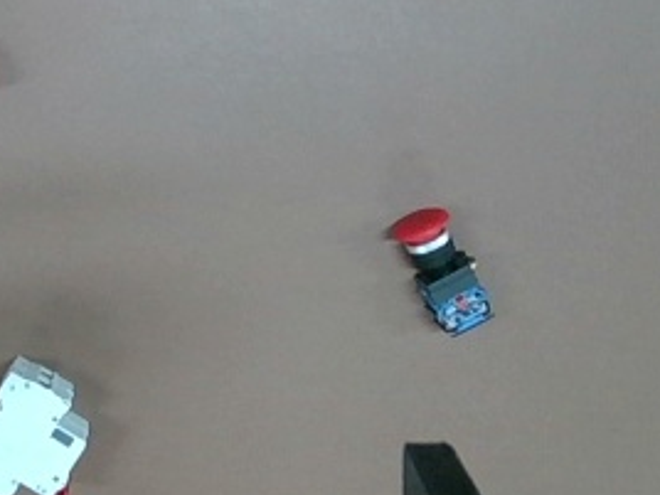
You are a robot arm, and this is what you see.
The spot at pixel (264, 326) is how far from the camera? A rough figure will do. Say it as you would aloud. Six hundred fifty-two millimetres
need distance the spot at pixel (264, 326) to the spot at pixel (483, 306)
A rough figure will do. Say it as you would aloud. One hundred forty-three millimetres
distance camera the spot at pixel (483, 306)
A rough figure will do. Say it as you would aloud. Six hundred forty-seven millimetres
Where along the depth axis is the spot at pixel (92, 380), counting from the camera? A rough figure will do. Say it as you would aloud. Six hundred thirty-seven millimetres
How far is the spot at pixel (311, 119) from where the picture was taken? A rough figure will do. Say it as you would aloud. Six hundred thirty millimetres
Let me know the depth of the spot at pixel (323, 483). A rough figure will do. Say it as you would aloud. Six hundred eighty-one millimetres
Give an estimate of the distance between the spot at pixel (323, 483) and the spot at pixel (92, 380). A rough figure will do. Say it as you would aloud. One hundred seventy-three millimetres
